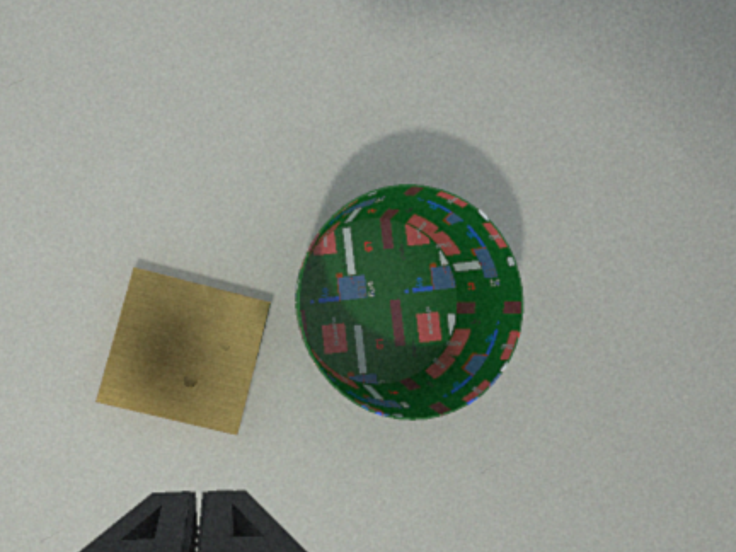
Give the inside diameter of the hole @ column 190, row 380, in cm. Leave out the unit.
0.7
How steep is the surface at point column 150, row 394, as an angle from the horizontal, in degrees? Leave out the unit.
0
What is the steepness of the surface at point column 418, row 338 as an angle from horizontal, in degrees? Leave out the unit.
0
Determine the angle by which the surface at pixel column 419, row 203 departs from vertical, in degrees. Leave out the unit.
8
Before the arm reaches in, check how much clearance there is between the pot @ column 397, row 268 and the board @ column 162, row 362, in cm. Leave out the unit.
1.2
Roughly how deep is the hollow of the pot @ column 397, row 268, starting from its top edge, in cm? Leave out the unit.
6.1
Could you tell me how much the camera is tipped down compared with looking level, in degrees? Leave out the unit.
76
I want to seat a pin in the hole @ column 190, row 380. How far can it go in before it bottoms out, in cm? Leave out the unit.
0.6
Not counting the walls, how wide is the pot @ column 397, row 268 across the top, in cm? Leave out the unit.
10.4
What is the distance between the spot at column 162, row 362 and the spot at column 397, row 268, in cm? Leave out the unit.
13.1
